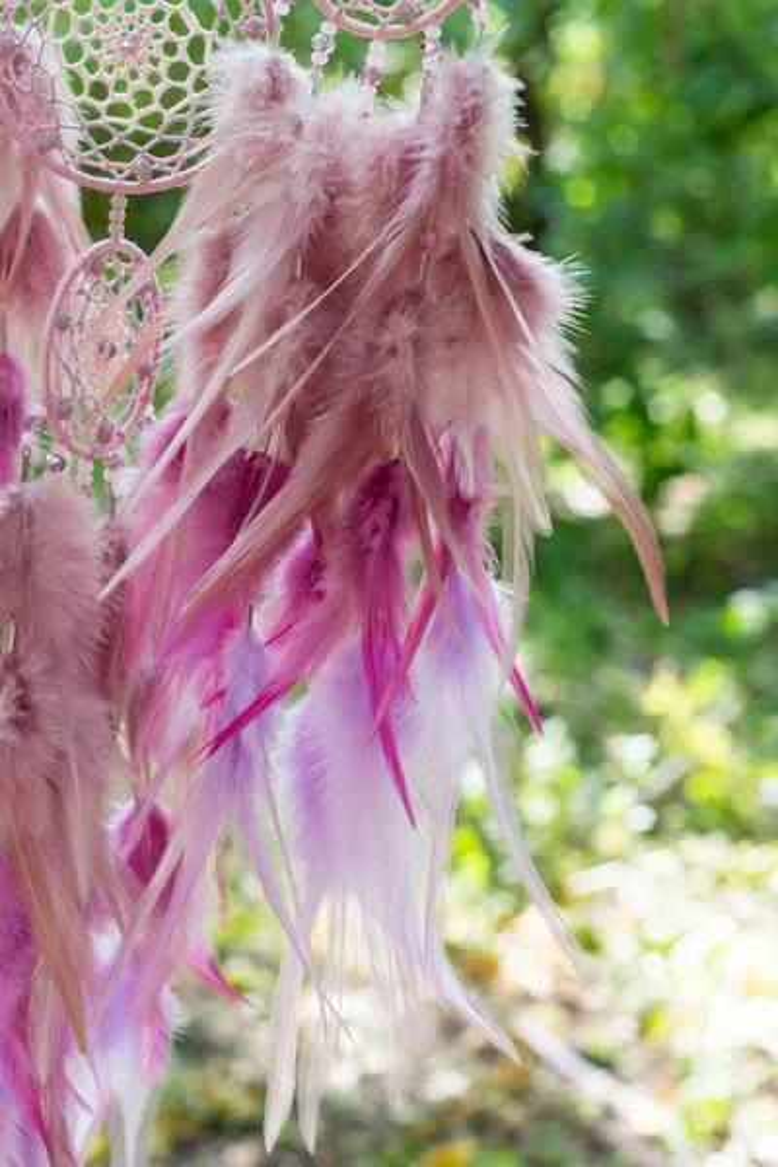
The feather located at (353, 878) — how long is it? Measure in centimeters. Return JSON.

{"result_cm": 13.1}

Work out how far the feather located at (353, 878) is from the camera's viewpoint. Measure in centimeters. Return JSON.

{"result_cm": 56.8}

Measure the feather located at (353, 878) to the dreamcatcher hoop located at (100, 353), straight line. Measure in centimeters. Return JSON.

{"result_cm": 16.4}

